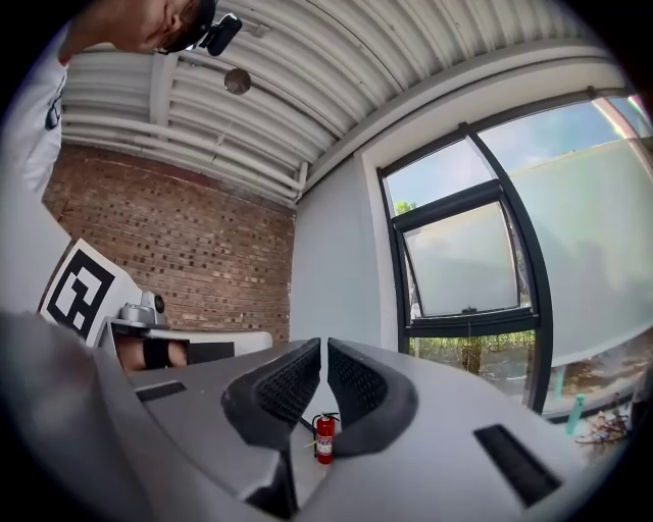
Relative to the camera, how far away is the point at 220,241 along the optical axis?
1314 millimetres

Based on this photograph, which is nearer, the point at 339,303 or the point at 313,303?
the point at 339,303

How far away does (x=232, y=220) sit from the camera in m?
1.424

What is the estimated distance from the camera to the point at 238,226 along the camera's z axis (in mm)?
1458

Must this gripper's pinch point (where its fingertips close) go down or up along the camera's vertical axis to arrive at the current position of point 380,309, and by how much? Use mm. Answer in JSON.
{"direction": "down", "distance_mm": 226}

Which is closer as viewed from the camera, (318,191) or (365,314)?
(365,314)

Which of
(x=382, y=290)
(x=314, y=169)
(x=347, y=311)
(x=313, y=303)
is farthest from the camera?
(x=314, y=169)

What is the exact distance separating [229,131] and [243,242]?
1198 millimetres

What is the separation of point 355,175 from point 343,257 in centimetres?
77.4

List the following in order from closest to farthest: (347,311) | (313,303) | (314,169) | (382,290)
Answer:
(382,290) → (347,311) → (313,303) → (314,169)

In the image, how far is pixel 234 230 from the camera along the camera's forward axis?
1421 mm

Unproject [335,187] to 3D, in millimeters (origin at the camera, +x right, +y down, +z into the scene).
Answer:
(90, -776, 1492)

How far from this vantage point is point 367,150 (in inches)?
47.98

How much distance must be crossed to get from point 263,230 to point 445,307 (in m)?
1.931

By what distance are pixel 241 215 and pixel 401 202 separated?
1.613 metres

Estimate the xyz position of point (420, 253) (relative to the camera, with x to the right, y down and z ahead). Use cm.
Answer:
(78.2, -7.5, 116.0)

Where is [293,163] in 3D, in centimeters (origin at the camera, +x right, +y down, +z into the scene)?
(-39.6, -118.7, 164.5)

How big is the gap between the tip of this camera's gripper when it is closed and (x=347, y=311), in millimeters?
1023

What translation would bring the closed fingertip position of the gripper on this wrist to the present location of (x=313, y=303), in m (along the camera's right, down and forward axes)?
(-0.108, 0.320, 1.265)

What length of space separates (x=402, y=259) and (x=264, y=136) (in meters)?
1.766

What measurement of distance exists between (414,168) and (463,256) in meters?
0.897

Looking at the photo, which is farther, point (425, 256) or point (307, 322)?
point (307, 322)

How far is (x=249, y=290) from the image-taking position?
140.9 centimetres

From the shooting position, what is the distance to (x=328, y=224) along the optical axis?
1449 mm

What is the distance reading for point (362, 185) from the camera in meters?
1.177

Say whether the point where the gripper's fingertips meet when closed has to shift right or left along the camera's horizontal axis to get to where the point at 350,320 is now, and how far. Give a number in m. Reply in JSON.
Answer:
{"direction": "right", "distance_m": 0.175}

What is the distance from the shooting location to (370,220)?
41.39 inches
